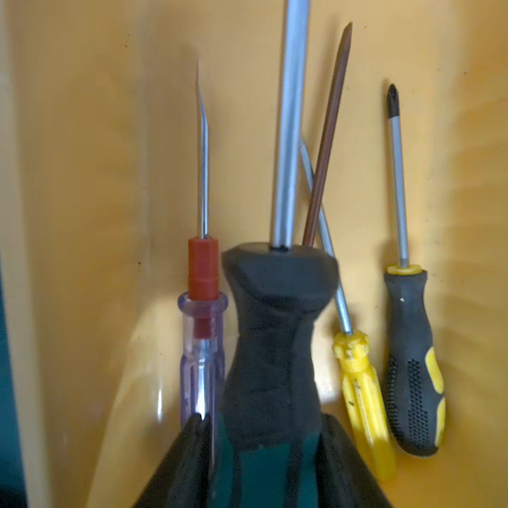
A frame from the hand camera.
the black-and-yellow screwdriver at (413,379) L/R of the gripper: right
fingers to the black-and-yellow screwdriver at (413,379) forward along the approach axis: 3.6cm
